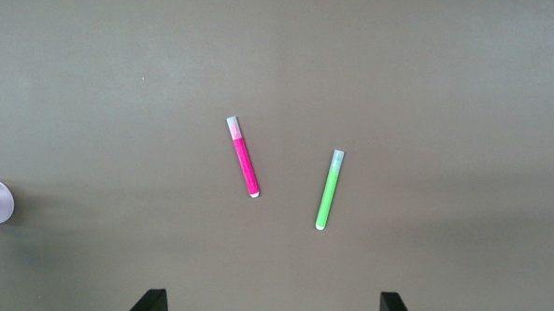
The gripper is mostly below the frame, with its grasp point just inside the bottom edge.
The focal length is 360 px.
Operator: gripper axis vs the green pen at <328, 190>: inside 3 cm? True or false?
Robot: false
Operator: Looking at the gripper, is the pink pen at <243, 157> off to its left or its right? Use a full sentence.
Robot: Relative to the end effector, the pink pen at <243, 157> falls on the left.
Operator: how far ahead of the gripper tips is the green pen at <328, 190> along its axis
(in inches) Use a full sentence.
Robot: The approach-axis offset between the TCP and the green pen at <328, 190> is 16.1 in.
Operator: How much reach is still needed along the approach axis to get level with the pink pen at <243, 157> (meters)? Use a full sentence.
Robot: To be level with the pink pen at <243, 157>, the gripper must still advance 0.415 m.
